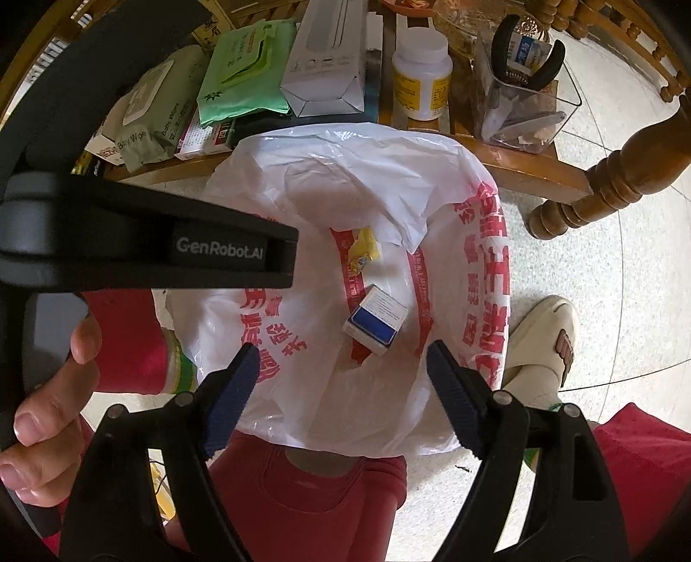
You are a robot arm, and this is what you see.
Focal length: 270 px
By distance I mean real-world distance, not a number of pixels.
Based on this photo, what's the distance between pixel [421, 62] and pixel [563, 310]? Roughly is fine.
Looks like 37 cm.
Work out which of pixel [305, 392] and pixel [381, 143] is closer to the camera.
That's pixel [381, 143].
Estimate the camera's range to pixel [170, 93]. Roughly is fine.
21 cm.
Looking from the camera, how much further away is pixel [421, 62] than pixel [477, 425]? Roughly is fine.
It's 8 cm deeper.
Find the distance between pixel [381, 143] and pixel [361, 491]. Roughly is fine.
Around 38 cm, point to point.
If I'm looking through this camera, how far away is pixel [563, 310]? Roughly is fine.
29 cm from the camera.
